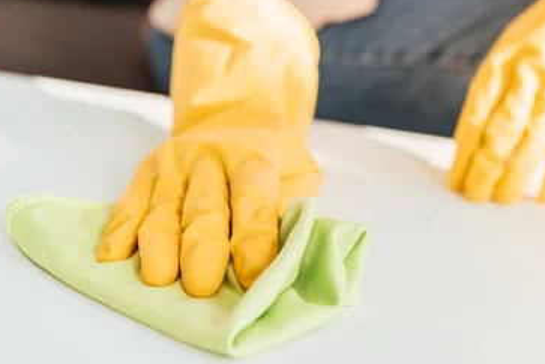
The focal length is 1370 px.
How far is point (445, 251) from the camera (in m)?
0.942
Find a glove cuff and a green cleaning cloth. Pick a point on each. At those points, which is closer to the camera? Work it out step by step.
Glove cuff: at (243, 57), depth ≈ 105.0 cm
Green cleaning cloth: at (222, 315), depth ≈ 85.4 cm
Comparison: 85.4 < 105.0
Closer: green cleaning cloth
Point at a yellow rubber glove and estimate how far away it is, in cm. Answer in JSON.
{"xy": [225, 143], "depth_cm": 98.3}
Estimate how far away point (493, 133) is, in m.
1.025
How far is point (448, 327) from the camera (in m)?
0.868
